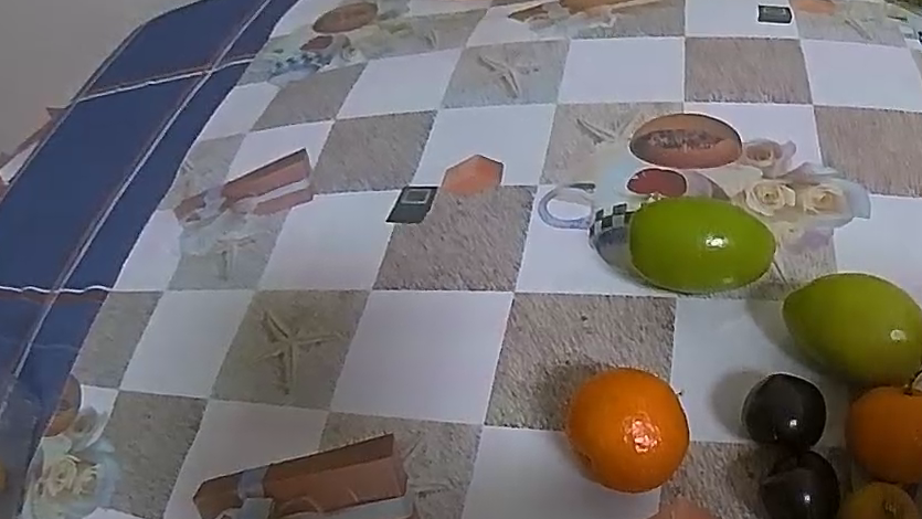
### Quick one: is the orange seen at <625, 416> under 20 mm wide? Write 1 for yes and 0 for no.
0

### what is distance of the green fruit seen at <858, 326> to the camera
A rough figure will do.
209 mm

